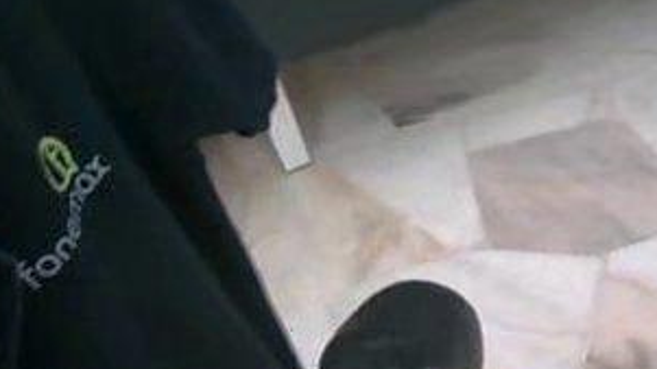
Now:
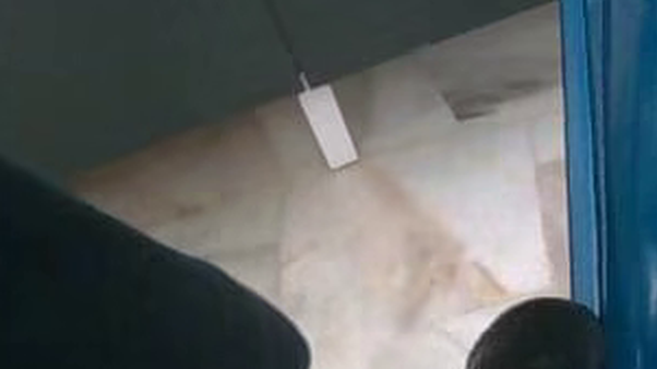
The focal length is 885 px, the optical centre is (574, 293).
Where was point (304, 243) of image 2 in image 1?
[265, 227]
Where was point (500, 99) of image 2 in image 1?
[433, 109]
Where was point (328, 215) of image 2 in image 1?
[285, 205]
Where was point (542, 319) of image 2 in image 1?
on the gripper
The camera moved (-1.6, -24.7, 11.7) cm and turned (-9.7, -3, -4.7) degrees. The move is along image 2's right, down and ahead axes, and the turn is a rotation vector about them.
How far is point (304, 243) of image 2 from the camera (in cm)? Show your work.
Match in image 1: (265, 227)
Lens distortion: small
Corrected for the turn = (265, 227) rotated by (9.7, 3, 4.7) degrees = (321, 52)
Disparity in y = 52 - 243 = -191 px
Pixels from centre = 52 - 293 = -241 px
Depth = (focal length * move down - pixels from centre * move ahead) / disparity = (885 * (-24.7) - (-241) * 11.7) / (-191) = (-21859.5 - (-2819.7)) / (-191) = -19039.8 / (-191) = 99.7 cm
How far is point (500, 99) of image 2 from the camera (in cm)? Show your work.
Match in image 1: (433, 109)
Lens distortion: small
Corrected for the turn = (433, 109) rotated by (9.7, 3, 4.7) degrees = (497, -62)
Disparity in y = -62 - 99 = -161 px
Pixels from centre = -62 - 293 = -355 px
Depth = (focal length * move down - pixels from centre * move ahead) / disparity = (885 * (-24.7) - (-355) * 11.7) / (-161) = (-21859.5 - (-4153.5)) / (-161) = -17706 / (-161) = 110.0 cm
